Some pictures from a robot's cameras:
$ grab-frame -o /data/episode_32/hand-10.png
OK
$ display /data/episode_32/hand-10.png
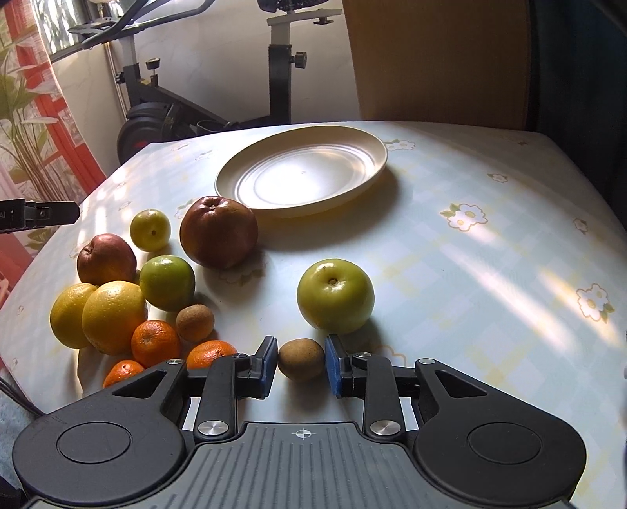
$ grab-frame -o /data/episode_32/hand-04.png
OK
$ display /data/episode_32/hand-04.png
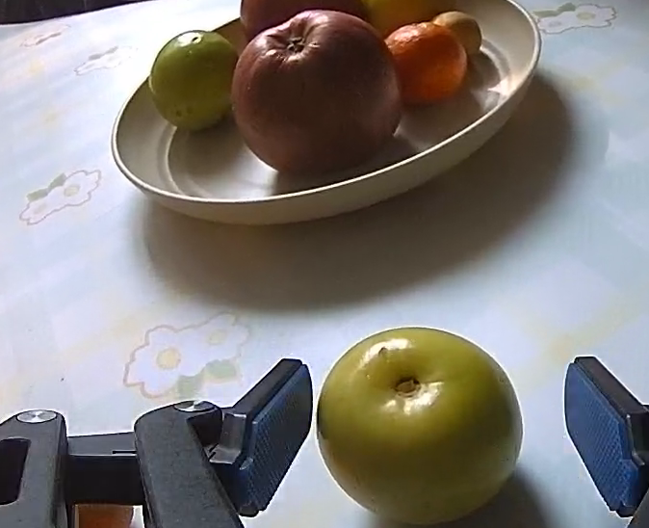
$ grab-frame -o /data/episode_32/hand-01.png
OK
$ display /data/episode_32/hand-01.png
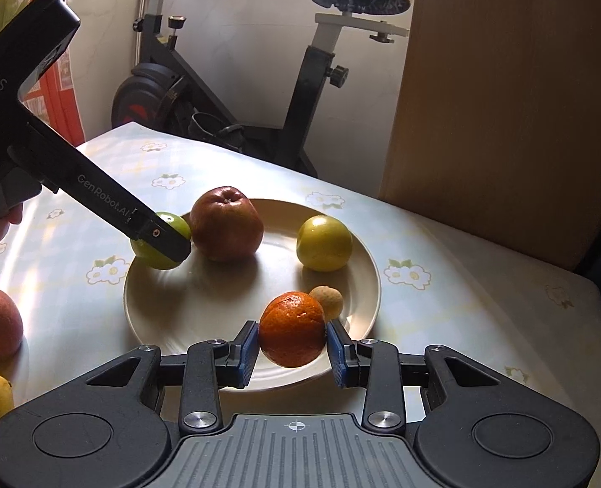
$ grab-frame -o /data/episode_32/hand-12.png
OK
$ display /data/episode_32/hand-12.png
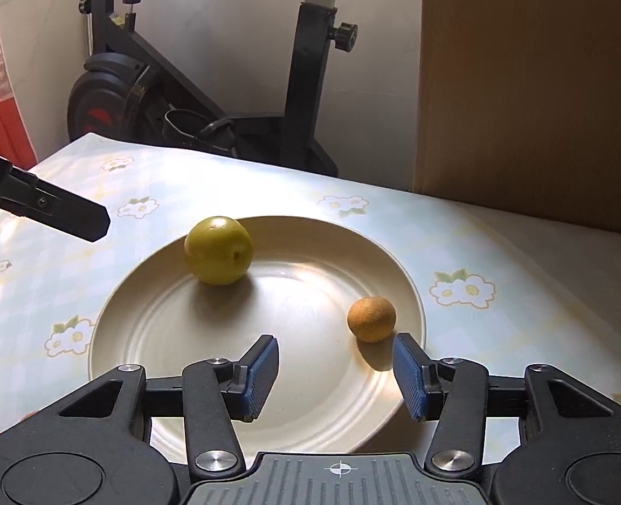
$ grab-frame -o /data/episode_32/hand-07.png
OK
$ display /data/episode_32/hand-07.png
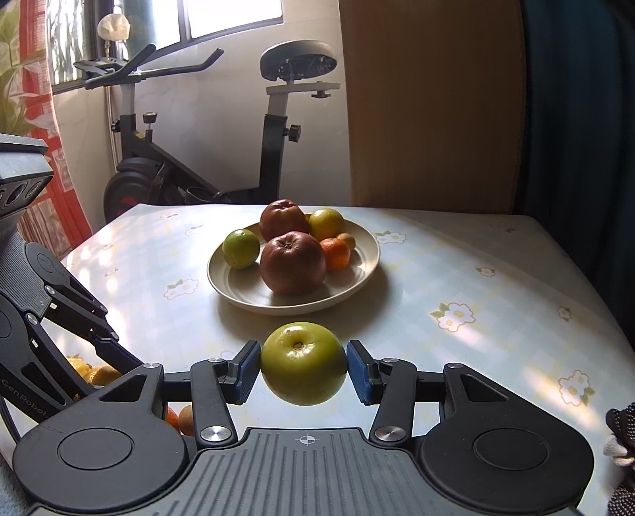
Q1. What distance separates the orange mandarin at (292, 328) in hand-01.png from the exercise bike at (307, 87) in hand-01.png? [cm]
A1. It's about 67.6 centimetres.

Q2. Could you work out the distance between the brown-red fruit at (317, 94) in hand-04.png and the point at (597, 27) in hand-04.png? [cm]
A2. It's about 17.4 centimetres.

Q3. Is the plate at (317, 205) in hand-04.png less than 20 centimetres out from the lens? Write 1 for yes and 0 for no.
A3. 0

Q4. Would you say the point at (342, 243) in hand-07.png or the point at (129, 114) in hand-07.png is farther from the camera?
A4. The farther one is the point at (129, 114) in hand-07.png.

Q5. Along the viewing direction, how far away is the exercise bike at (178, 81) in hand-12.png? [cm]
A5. About 80.8 centimetres.

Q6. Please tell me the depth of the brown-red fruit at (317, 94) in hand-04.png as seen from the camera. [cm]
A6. Approximately 25.1 centimetres.

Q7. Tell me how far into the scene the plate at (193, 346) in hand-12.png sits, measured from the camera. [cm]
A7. I'd say 23.7 centimetres.

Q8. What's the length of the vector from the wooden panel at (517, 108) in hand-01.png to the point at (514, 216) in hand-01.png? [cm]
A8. My estimate is 13.6 centimetres.

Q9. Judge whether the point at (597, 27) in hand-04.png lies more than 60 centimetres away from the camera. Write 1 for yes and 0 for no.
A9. 0

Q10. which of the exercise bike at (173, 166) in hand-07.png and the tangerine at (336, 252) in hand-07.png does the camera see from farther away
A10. The farther one is the exercise bike.

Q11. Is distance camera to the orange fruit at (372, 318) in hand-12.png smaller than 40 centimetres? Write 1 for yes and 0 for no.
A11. 1

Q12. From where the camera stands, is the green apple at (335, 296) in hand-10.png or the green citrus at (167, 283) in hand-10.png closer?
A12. The green apple is closest.

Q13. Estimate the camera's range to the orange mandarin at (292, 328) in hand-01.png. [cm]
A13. Maybe 12.4 centimetres.

